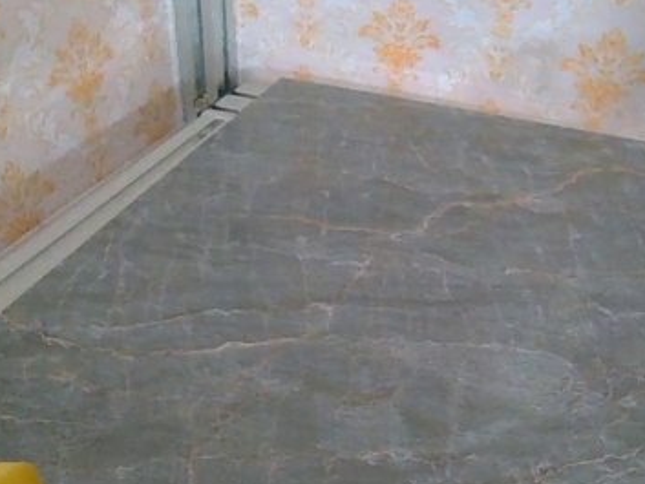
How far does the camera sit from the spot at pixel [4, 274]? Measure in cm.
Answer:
It's about 33.9 cm away.
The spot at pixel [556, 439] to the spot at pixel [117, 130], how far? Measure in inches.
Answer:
My estimate is 14.3 in.
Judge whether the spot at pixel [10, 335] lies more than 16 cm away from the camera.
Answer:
yes
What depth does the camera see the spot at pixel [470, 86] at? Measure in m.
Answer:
Its depth is about 0.501 m.
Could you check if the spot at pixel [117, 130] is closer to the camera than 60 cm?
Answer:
yes
